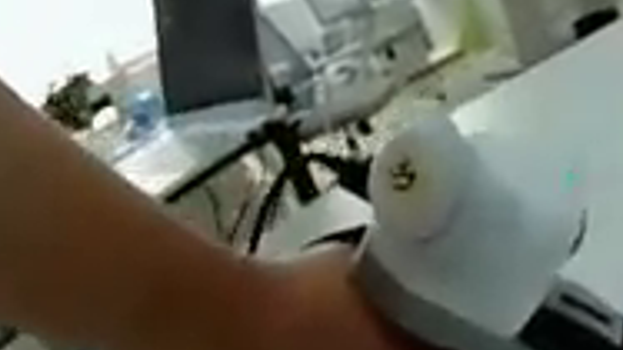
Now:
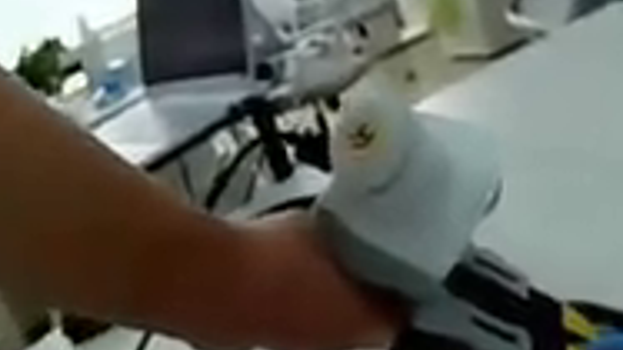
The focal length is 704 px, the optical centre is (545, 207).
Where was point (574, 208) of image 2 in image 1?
[599, 218]
